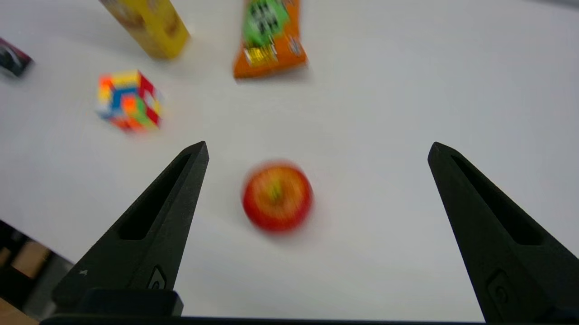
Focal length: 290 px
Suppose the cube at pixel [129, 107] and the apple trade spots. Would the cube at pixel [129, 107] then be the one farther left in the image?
no
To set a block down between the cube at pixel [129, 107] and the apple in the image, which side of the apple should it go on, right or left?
left
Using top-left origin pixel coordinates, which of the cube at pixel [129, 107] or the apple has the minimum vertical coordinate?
the cube
